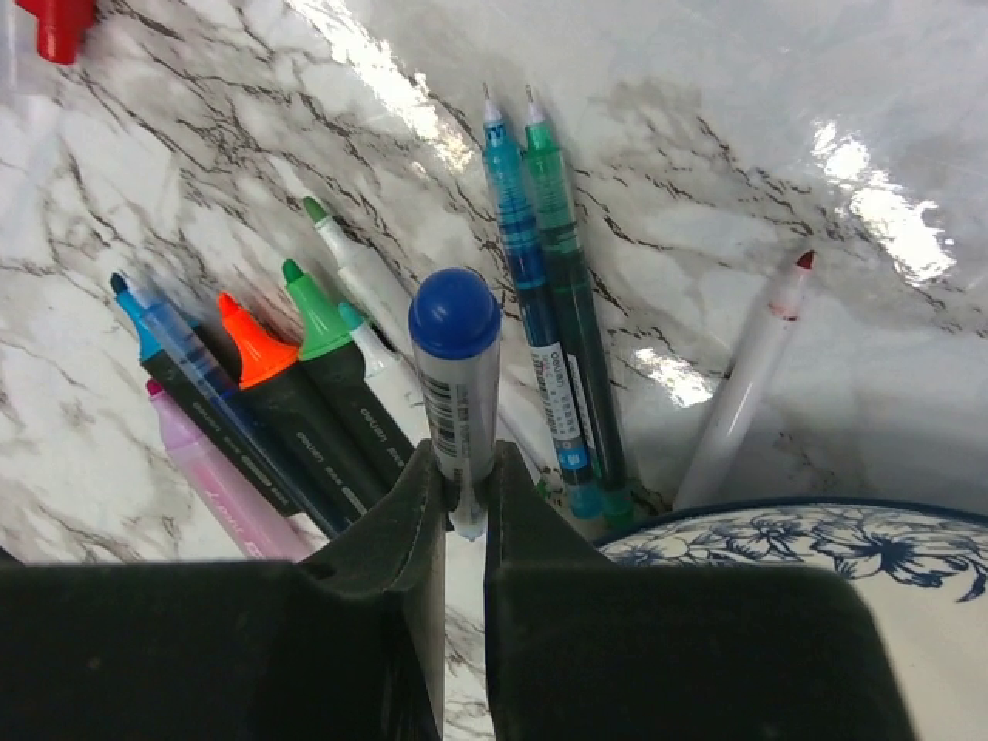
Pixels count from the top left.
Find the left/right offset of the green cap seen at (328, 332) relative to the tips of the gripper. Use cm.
It comes to 4.1 centimeters left.

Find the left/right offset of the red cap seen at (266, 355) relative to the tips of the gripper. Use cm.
It comes to 6.4 centimeters left.

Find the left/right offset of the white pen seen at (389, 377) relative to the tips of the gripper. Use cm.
It comes to 2.3 centimeters left.

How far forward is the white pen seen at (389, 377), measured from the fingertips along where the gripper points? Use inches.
Approx. 1.0 inches.

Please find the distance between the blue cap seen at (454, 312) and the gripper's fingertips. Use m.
It measures 0.074 meters.

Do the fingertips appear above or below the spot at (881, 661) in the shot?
The fingertips appear above the spot at (881, 661) in the shot.

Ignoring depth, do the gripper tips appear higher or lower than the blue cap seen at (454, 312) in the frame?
In the frame, the gripper tips appear lower than the blue cap seen at (454, 312).

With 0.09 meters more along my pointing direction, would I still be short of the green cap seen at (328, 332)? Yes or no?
No.

